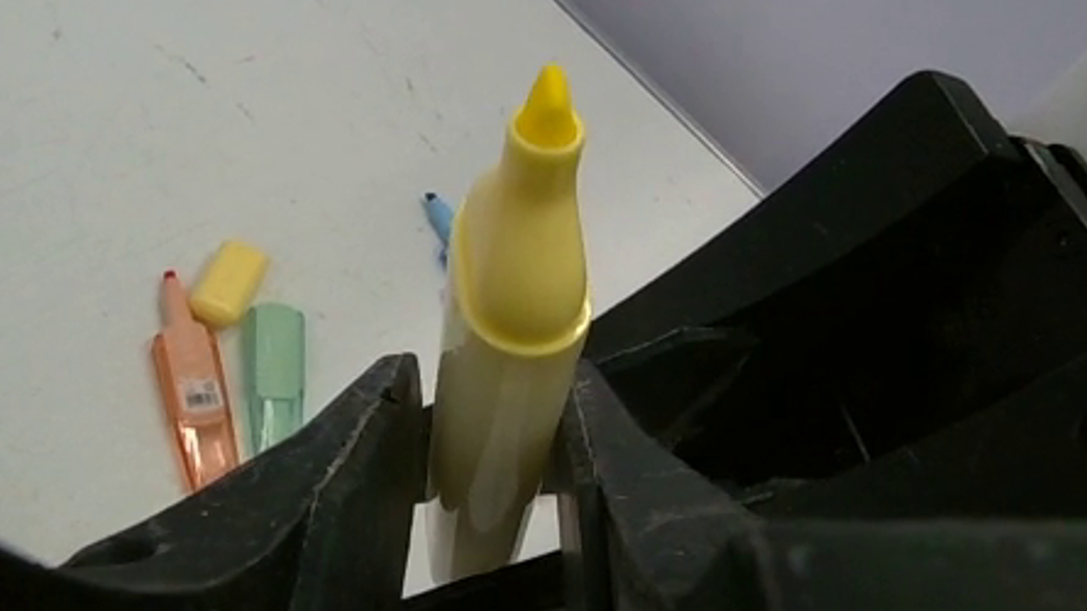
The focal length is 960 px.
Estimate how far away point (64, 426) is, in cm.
38.8
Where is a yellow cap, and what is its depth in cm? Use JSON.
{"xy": [550, 125], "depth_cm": 9.1}
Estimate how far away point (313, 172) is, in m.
0.513
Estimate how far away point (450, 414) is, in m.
0.125
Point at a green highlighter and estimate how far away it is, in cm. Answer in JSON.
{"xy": [274, 328], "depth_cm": 43.9}
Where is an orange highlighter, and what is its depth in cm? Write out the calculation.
Position in the image: (186, 360)
Opposite edges: (159, 386), (223, 372)
Apparent span = sqrt((223 - 159)^2 + (386 - 372)^2) = 66 px
Physical span: about 2.7 cm
Distance = focal length * physical span / apparent span = 960 * 2.7 / 66 = 39.3 cm
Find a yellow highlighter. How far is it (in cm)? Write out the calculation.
Position in the image: (230, 279)
Opposite edges: (207, 325), (248, 244)
Apparent span = sqrt((248 - 207)^2 + (325 - 244)^2) = 91 px
Physical span: about 4.3 cm
Distance = focal length * physical span / apparent span = 960 * 4.3 / 91 = 45.4 cm
